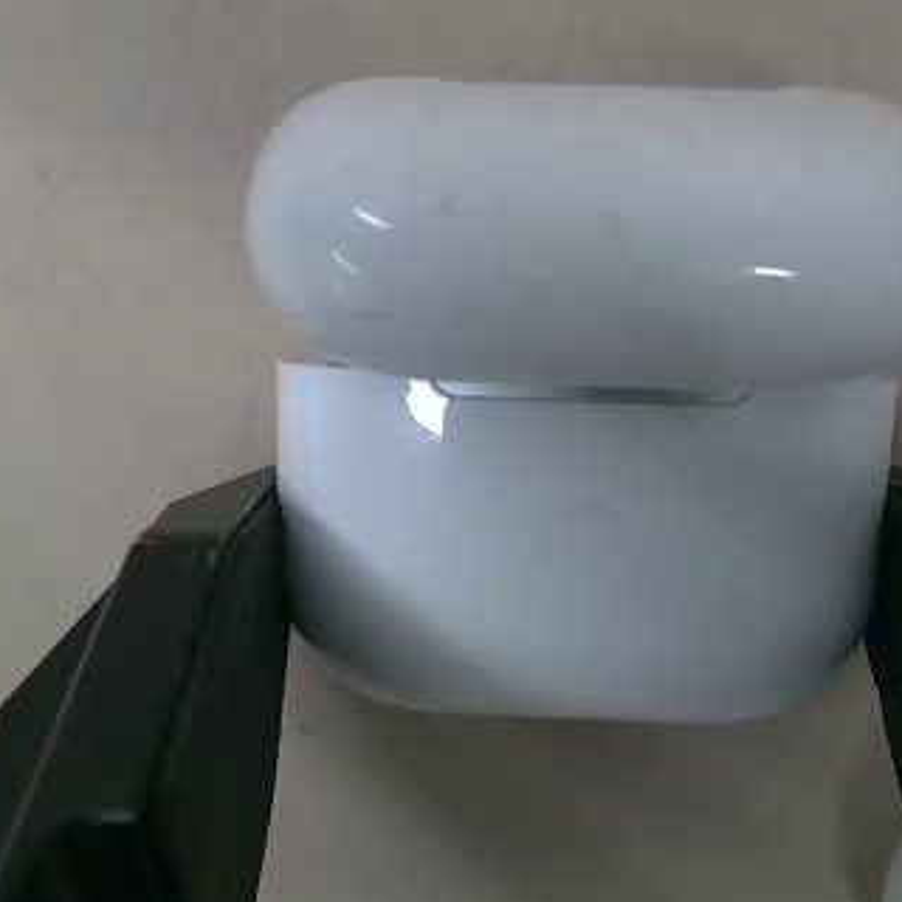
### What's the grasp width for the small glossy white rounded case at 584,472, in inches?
1.9

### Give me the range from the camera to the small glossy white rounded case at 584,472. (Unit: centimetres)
8.1

